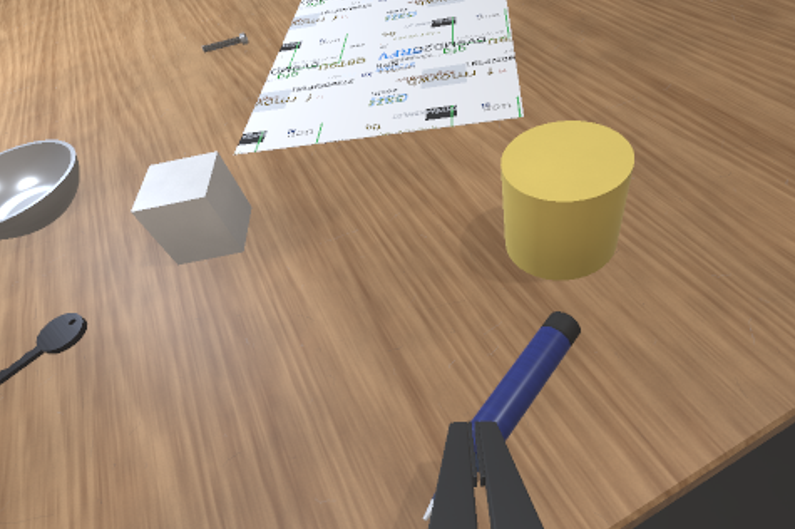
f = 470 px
| the marker at pixel x=526, y=377 approach depth from the fingertips (centimetres) | 2.9 |
| required lateral move for the cube at pixel x=193, y=208 | left |
| gripper-closest of the cylinder at pixel x=564, y=198 and the key at pixel x=47, y=342 | cylinder |
